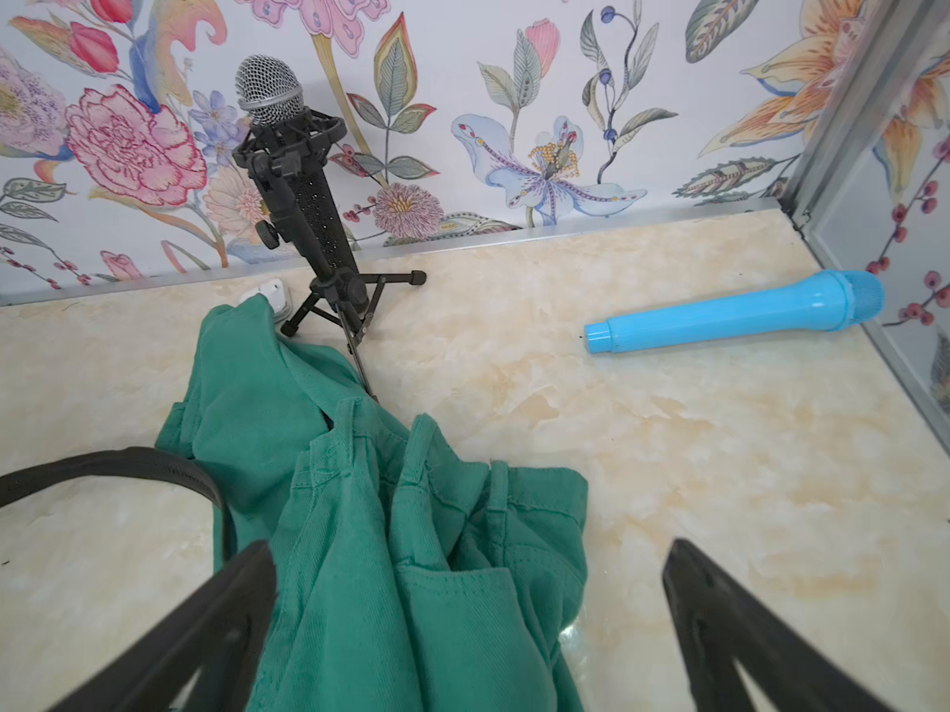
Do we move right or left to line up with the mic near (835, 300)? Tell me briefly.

My answer: right.

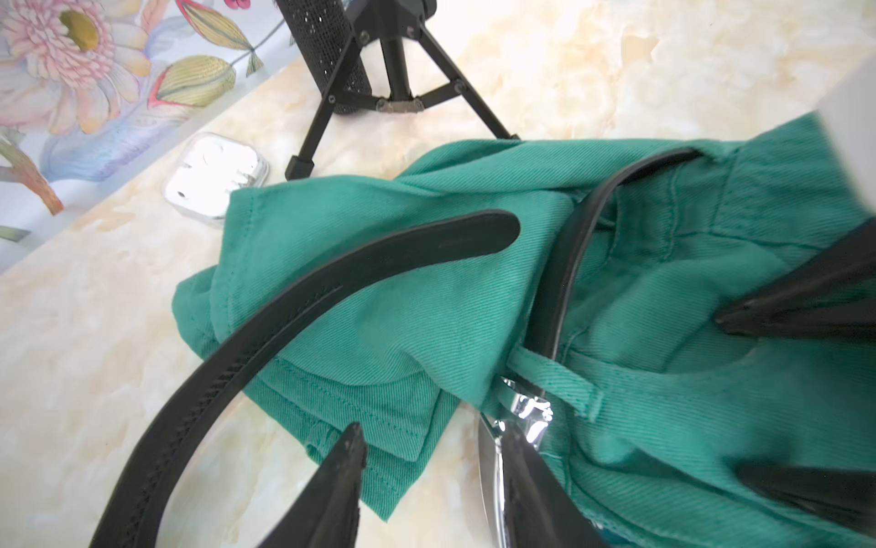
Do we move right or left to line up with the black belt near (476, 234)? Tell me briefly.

My answer: right.

